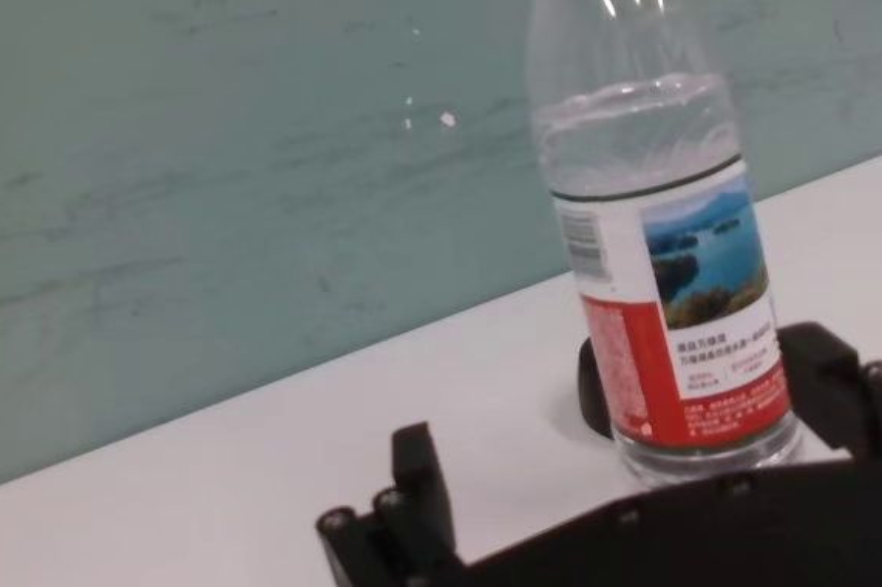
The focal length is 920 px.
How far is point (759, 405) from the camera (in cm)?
30.1
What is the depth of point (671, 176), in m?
0.28
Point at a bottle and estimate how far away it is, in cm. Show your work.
Pixel: (632, 113)
Edge pixels: (551, 188), (739, 146)
Apparent span = √((739 − 551)² + (188 − 146)²) = 193 px
Physical span ≈ 5.9 cm
Depth = focal length × physical span / apparent span = 920 × 5.9 / 193 = 28.1 cm
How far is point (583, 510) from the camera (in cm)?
35.8
